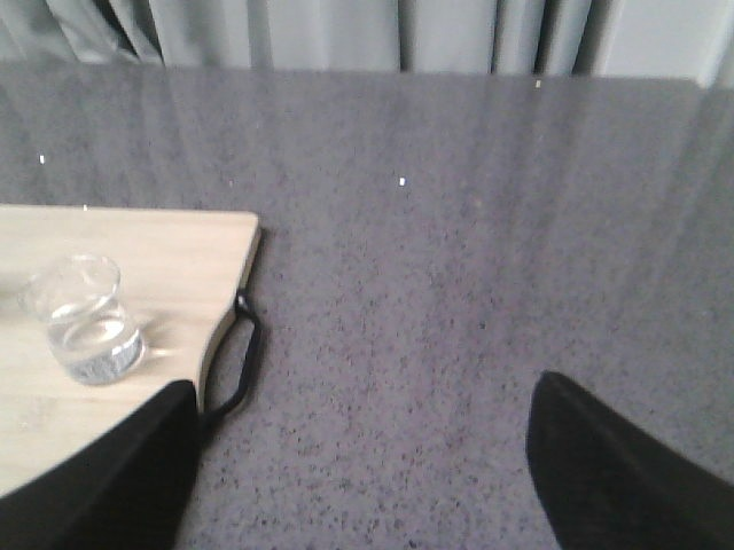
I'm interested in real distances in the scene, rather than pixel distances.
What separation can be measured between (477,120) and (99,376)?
43.5 cm

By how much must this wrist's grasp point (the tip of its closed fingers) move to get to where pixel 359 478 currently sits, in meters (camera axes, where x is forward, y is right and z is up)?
(0.179, -0.007, -0.081)

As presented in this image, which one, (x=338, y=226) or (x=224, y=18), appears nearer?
(x=338, y=226)

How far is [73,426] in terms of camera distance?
0.980ft

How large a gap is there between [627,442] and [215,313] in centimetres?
30.6

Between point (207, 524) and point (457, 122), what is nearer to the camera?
point (207, 524)

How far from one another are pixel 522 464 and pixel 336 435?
10.2cm

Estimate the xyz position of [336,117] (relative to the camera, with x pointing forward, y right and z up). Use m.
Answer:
(0.592, -0.037, 0.153)

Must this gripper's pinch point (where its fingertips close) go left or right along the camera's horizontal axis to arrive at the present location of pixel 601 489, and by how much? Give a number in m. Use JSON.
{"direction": "right", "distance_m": 0.034}

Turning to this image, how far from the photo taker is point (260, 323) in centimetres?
36.7

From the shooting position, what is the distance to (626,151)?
542 mm

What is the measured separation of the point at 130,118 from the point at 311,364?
384mm

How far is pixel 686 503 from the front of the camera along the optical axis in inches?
2.73

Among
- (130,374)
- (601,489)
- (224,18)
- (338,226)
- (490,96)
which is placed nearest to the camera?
(601,489)

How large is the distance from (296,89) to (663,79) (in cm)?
42.9

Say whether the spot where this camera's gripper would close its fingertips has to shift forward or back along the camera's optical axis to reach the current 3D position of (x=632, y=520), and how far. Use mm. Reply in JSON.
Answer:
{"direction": "back", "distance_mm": 41}

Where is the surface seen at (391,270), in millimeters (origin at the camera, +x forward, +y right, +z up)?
(416, 15, -6)

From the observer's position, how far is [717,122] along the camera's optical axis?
587 millimetres

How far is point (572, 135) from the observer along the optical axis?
0.56m

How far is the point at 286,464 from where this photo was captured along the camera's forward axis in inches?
11.91

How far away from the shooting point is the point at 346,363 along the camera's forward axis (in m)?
0.35

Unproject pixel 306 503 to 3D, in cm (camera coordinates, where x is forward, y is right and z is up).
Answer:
(28.7, -3.3, -12.2)

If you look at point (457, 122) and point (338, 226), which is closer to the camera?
point (338, 226)

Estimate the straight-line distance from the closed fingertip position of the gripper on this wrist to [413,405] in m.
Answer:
0.22

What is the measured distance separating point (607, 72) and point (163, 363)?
0.60 metres

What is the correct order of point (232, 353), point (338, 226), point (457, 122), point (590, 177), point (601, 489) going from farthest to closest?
point (457, 122)
point (590, 177)
point (338, 226)
point (232, 353)
point (601, 489)

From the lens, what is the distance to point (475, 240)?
44.2cm
